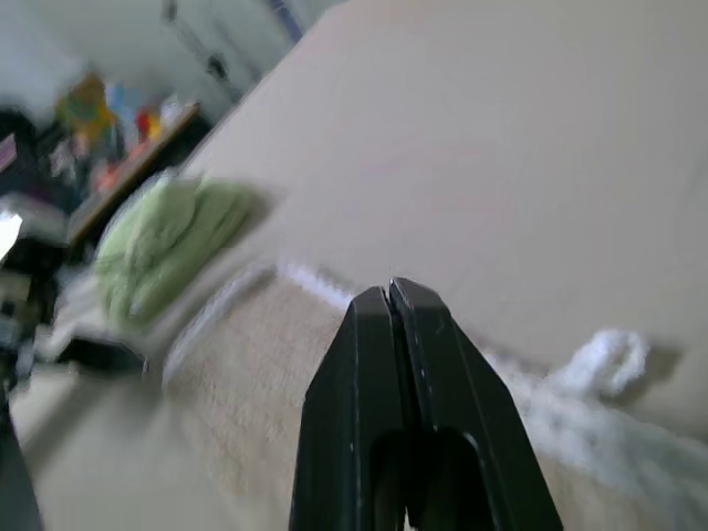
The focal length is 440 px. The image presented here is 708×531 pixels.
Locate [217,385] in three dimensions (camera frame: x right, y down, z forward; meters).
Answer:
(-0.080, 0.073, 0.265)

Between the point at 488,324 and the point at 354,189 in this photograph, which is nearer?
the point at 488,324

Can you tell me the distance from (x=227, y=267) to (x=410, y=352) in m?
0.318

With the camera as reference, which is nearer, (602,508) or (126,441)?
(602,508)

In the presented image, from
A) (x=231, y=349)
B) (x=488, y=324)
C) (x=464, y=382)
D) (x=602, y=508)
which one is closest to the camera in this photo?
(x=464, y=382)

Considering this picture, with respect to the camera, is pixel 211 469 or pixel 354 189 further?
pixel 354 189

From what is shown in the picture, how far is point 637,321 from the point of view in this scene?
5.95 inches

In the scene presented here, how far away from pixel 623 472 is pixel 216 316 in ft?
0.870

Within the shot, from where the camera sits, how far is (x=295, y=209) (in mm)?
361

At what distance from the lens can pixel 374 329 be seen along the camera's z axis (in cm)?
7.4

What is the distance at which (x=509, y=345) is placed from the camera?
6.77 inches

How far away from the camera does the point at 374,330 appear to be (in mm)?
73

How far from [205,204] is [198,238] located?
3.1 centimetres

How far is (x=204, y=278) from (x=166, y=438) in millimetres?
149

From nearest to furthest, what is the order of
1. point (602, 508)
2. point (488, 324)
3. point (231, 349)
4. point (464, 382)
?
point (464, 382), point (602, 508), point (488, 324), point (231, 349)

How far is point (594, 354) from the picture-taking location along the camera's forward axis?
0.492 feet

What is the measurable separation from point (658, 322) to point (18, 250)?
0.353m

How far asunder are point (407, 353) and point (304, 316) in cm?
18.9

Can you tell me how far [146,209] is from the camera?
0.378m

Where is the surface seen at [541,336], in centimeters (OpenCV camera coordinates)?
(7.4, 2.8, 16.7)

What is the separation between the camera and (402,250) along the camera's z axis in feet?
0.816

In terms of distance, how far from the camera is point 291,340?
0.818 ft

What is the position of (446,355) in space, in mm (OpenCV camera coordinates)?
(15, 14, 68)
